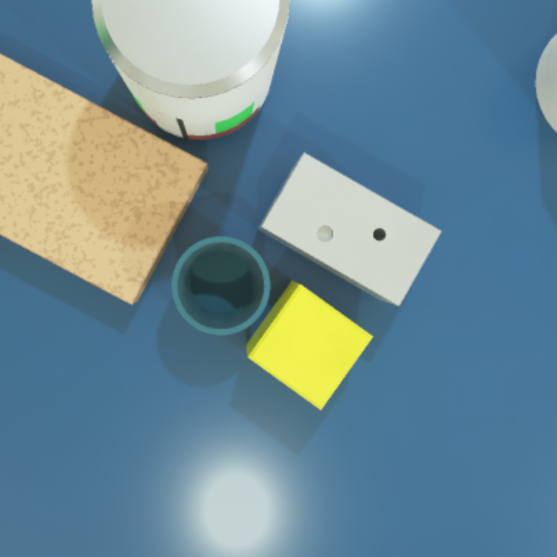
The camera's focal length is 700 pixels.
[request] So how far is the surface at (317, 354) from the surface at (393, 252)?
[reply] approx. 5.8 cm
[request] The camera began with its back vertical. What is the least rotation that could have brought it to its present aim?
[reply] approx. 85°
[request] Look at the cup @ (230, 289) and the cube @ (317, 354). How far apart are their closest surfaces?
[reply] approx. 0.7 cm
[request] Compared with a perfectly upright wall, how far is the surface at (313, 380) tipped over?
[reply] approx. 90°
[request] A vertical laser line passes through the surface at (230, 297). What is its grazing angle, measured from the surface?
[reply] approx. 90°
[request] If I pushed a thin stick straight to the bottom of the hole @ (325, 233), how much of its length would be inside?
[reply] approx. 0.4 cm
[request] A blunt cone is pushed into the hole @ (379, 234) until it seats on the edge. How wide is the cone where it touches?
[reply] approx. 0.6 cm
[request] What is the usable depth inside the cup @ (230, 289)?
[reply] approx. 3.8 cm
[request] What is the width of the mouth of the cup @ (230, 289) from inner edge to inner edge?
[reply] approx. 4.0 cm
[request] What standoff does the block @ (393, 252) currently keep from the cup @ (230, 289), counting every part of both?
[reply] approx. 1.0 cm
